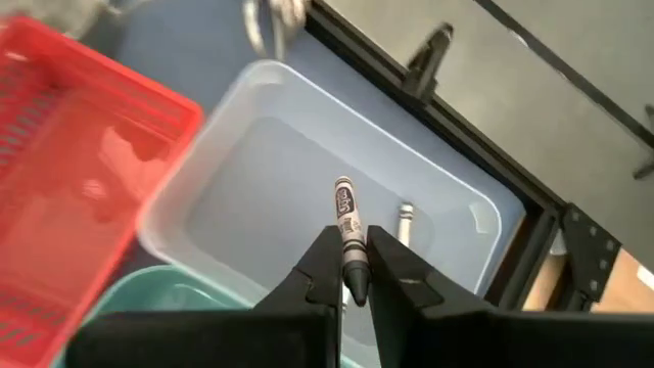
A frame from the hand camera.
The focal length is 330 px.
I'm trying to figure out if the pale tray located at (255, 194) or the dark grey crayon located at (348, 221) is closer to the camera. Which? The dark grey crayon
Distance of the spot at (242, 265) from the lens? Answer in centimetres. 22.9 centimetres
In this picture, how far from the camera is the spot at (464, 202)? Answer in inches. 8.8 inches
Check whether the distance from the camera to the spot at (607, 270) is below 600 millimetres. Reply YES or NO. YES
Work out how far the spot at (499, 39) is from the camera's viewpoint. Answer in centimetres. 133.0 centimetres
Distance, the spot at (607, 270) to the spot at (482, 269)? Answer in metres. 0.152 metres
